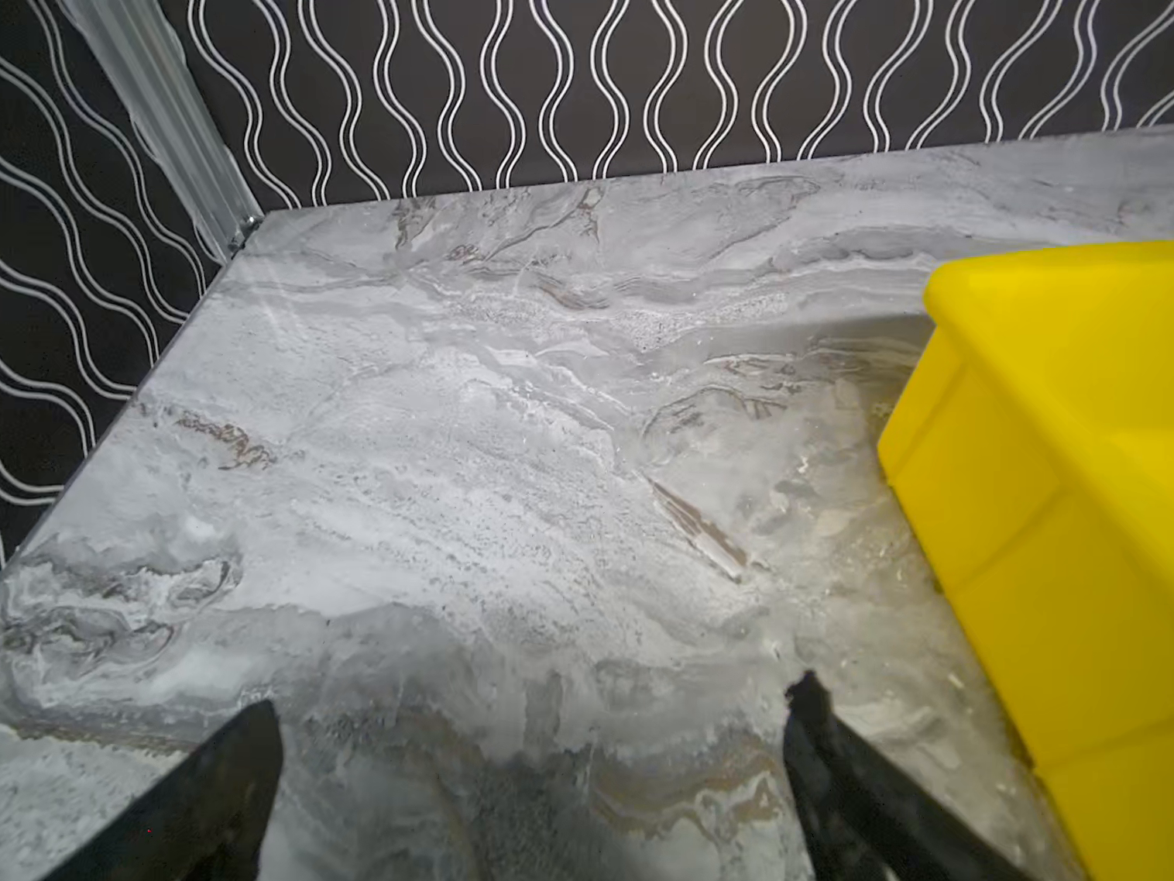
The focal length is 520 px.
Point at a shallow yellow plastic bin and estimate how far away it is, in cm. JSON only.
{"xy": [1086, 440], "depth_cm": 11.9}
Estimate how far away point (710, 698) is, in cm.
16.8
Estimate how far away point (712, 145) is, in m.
0.41
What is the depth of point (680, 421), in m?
0.24
